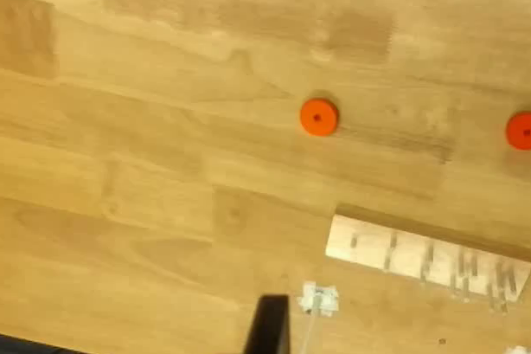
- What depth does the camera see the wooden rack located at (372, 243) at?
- That's 678 mm.
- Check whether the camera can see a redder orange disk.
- yes
